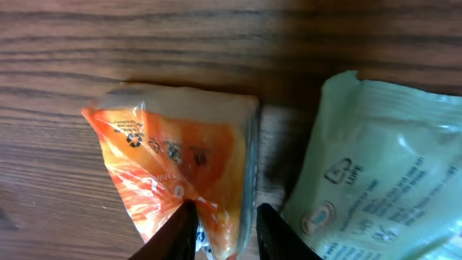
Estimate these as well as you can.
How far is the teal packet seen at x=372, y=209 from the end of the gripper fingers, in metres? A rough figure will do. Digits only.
0.05

